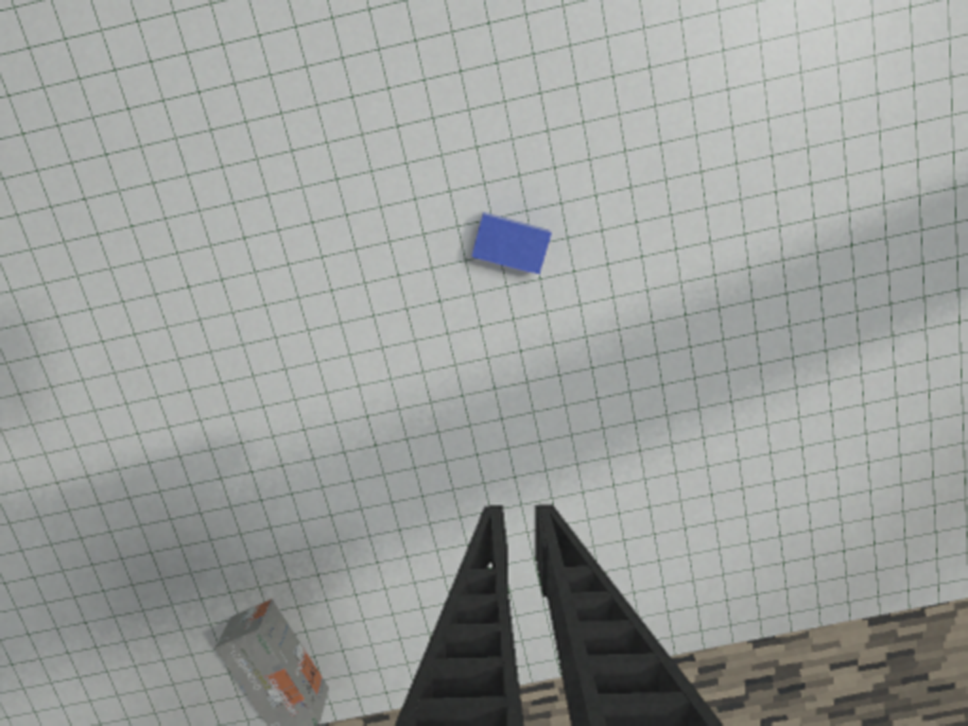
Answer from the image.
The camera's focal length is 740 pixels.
Shift the hand to face the box at [273, 666]: how much over and up or down? Answer in a sentence.
Answer: Correction is 10.3 centimeters to the left and 16.4 centimeters down.
For this frame, decide whether the end effector is aligned with the block at [511, 242] to within 2 centimeters. Yes or no?
Answer: No
Compute the distance from the fingertips to point [399, 545]. Tell me briefly.
Answer: approx 23.6 centimeters
is point [50, 445] on the gripper's right side
Yes or no?
Answer: No
How far ahead, along the approach direction, is the block at [511, 242] from the gripper fingers? Tell me briefly.
Answer: Around 18.4 centimeters forward.
